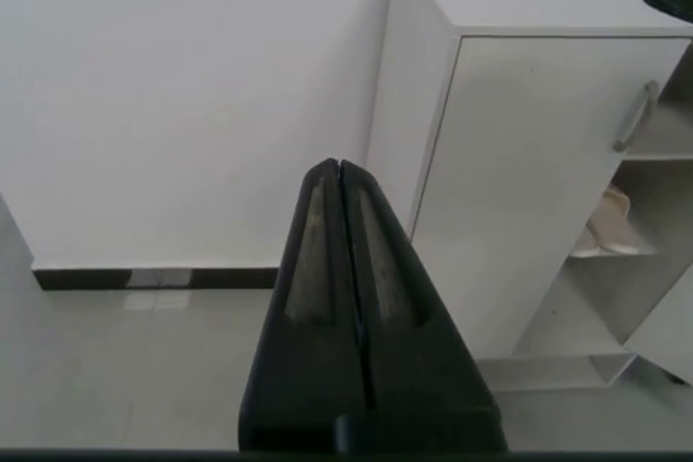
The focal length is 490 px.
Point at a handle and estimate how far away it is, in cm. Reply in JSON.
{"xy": [650, 92], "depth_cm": 57.5}
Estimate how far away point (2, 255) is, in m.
1.251
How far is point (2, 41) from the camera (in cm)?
76.2
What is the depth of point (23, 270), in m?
1.225
